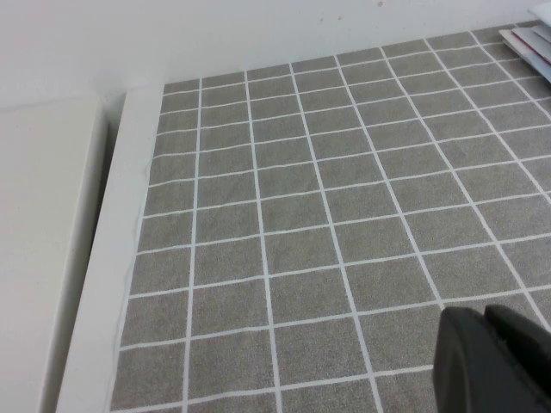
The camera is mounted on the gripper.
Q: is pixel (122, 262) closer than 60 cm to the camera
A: Yes.
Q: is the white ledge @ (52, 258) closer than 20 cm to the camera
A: No.
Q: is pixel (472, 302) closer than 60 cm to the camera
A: Yes.
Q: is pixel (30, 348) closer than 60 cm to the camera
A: Yes.
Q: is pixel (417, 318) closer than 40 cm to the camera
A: Yes.
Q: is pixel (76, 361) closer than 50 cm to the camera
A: Yes.
